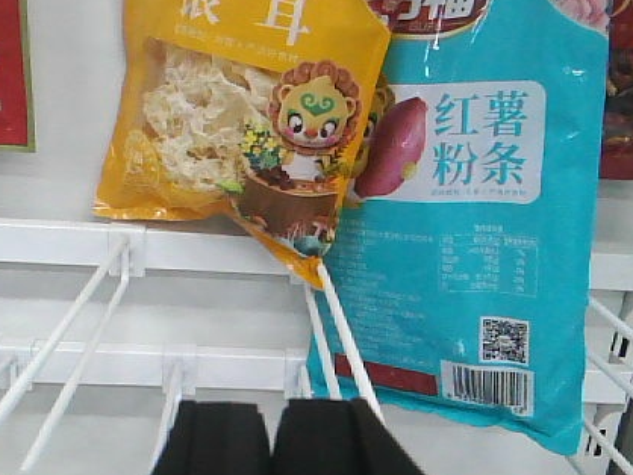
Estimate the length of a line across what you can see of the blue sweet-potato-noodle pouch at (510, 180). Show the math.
Actual size ≈ 13.8 cm
Endpoints: (355, 169), (595, 186)
Size in the image = sqrt((595 - 355)^2 + (186 - 169)^2) = 241 px
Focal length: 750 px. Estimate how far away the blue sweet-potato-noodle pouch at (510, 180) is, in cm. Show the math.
Depth = focal length * actual size / size in the image = 750 * 13.8 / 241 = 42.9 cm
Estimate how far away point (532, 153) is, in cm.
42.9
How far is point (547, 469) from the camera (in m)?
0.658
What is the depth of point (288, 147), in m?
0.454
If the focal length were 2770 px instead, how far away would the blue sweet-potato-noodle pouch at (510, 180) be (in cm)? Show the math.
Depth = focal length * actual size / size in the image = 2770 * 13.8 / 241 = 158.6 cm
